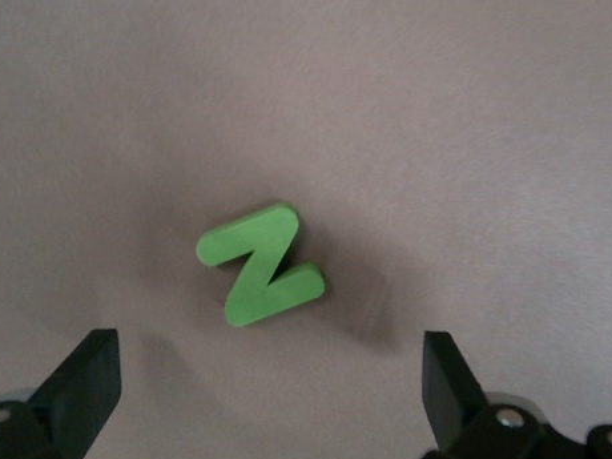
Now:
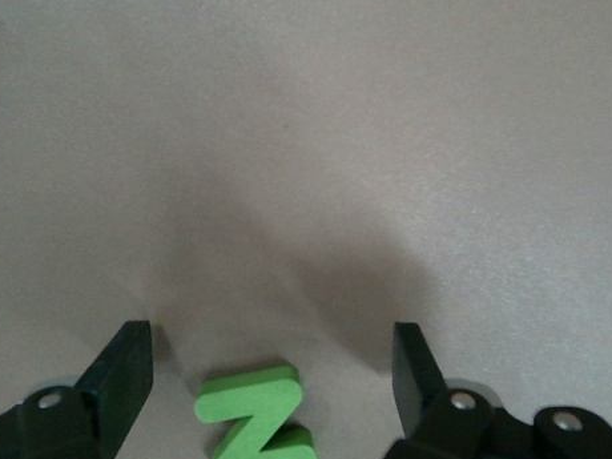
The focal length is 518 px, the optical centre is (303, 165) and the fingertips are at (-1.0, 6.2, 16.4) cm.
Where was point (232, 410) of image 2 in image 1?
[233, 248]
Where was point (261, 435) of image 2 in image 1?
[266, 268]
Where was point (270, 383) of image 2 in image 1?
[266, 215]
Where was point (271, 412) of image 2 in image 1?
[271, 244]
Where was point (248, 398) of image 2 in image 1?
[247, 234]
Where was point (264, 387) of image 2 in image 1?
[260, 220]
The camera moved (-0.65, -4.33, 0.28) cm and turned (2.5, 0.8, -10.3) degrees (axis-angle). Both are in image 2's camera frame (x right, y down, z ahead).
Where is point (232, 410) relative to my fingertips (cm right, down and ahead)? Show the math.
Match in image 1: (233, 248)
Lens distortion: small
With the camera's turn undone = (233, 248) rotated by (-2.5, -0.8, 10.3) degrees = (209, 257)
Parallax in y = 257 - 410 = -153 px
Pixels from centre = 257 - 165 = 92 px
Depth = (focal length * move down - pixels from centre * move ahead) / parallax = (518 * (-4.33) - 92 * 0.28) / (-153) = (-2242.94 - 25.76) / (-153) = -2268.7 / (-153) = 14.8 cm
Right of the camera = (x - centre x) * depth / focal length = (232 - 303) * 14.8 / 518 = -2.0 cm
Down from the camera = (y - centre y) * depth / focal length = (410 - 165) * 14.8 / 518 = 7.0 cm
From the fingertips = (right, down, depth) - fingertips = (-2.0, 7.0, 14.8) - (-1.0, 6.2, 16.4) = (-1.0, 0.8, -1.6) cm
Between the fingers? yes
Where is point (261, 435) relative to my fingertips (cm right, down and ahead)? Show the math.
Match in image 1: (266, 268)
Lens distortion: small
With the camera's turn undone = (266, 268) rotated by (-2.5, -0.8, 10.3) degrees = (238, 283)
Parallax in y = 283 - 435 = -152 px
Pixels from centre = 283 - 165 = 118 px
Depth = (focal length * move down - pixels from centre * move ahead) / parallax = (518 * (-4.33) - 118 * 0.28) / (-152) = (-2242.94 - 33.04) / (-152) = -2275.98 / (-152) = 15.0 cm
Right of the camera = (x - centre x) * depth / focal length = (261 - 303) * 15.0 / 518 = -1.2 cm
Down from the camera = (y - centre y) * depth / focal length = (435 - 165) * 15.0 / 518 = 7.8 cm
From the fingertips = (right, down, depth) - fingertips = (-1.2, 7.8, 15.0) - (-1.0, 6.2, 16.4) = (-0.2, 1.6, -1.4) cm
Between the fingers? maybe
